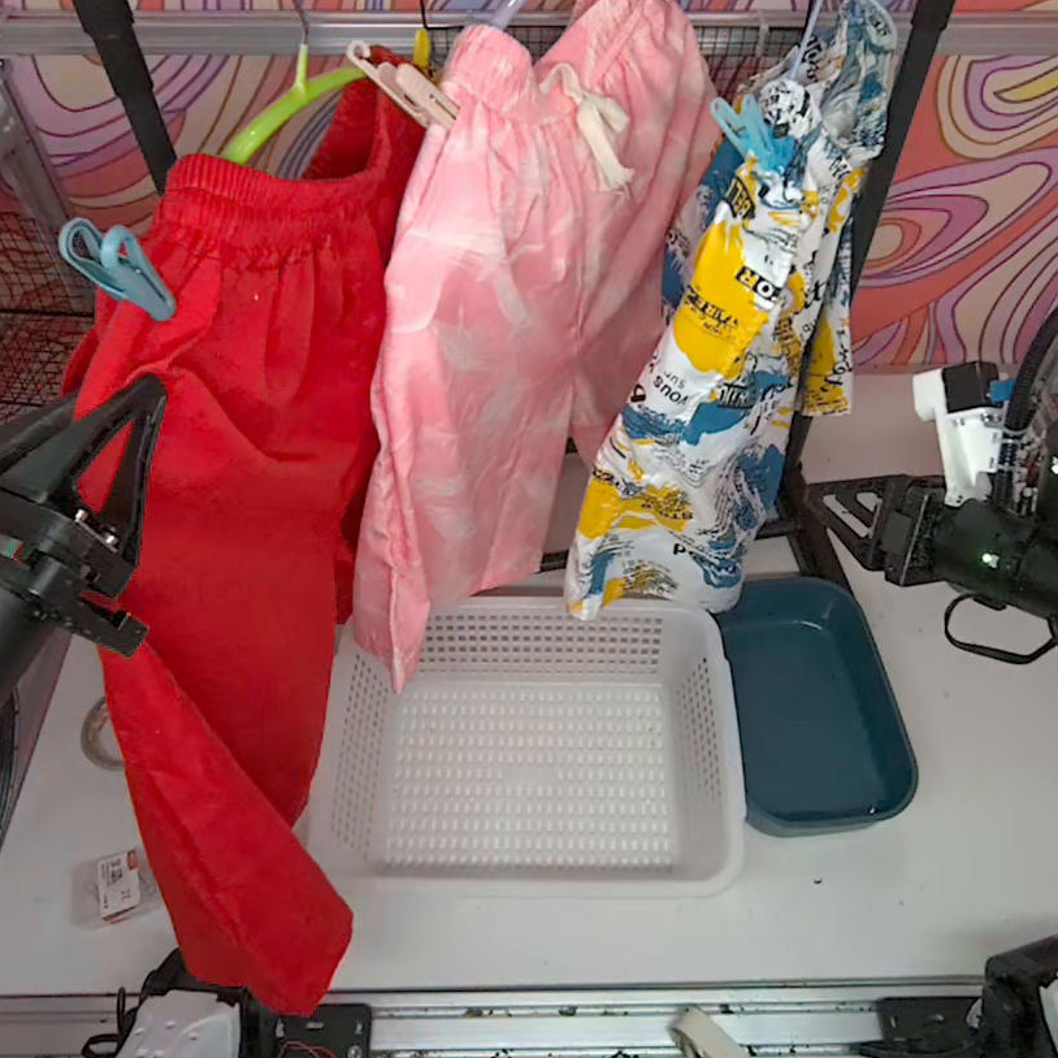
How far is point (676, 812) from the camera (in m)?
0.87
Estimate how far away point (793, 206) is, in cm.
61.1
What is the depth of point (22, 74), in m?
0.95
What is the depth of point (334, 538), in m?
0.69
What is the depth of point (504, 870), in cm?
83.5
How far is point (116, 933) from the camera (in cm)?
80.4
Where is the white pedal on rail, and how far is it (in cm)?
(696, 1035), 74.0 cm
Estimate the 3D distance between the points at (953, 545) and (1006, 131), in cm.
63.2
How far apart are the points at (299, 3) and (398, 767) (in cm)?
73.4
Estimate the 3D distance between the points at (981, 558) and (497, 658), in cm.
48.6
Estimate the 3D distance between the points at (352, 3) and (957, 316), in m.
0.81
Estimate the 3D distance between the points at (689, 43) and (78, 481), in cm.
59.3
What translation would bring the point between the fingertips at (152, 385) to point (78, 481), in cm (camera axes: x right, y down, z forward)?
-0.8, 4.0, -4.6
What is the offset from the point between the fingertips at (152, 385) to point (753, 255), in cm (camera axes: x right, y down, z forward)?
29.0, -9.4, 17.6
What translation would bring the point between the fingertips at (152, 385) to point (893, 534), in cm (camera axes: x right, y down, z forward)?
38.4, 7.7, 20.3
